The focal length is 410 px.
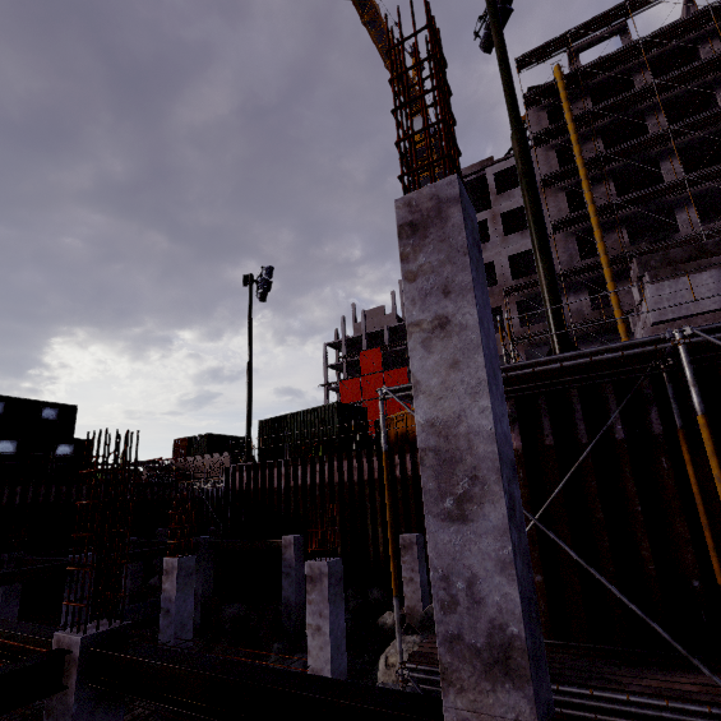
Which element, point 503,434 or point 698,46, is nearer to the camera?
point 503,434

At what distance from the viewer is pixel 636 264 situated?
399 inches

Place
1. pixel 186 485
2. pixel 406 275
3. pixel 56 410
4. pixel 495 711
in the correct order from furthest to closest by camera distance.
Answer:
pixel 186 485 → pixel 56 410 → pixel 406 275 → pixel 495 711

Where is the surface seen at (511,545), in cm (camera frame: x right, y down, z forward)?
(101, 124, 265)

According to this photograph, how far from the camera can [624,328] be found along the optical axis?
25.0 meters

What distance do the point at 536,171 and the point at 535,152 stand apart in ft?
5.87

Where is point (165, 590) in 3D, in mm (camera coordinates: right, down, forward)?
(-5354, 6354, 11059)

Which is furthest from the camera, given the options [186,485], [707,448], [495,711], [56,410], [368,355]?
[368,355]

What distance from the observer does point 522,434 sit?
6932mm

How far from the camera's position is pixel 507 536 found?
105 inches

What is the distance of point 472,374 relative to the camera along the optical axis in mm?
3070

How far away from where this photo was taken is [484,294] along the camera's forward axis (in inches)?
141

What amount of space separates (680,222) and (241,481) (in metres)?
32.2

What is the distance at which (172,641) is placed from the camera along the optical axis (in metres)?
10.5

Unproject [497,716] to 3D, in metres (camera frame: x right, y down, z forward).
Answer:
(0.86, 2.24, 2.44)

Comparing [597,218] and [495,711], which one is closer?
[495,711]

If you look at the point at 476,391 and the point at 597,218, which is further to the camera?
the point at 597,218

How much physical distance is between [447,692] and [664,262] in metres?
11.0

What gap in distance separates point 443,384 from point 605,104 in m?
37.3

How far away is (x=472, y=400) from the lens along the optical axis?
9.92ft

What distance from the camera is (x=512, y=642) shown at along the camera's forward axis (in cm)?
250

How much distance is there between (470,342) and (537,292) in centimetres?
3102

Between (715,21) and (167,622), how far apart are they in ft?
147
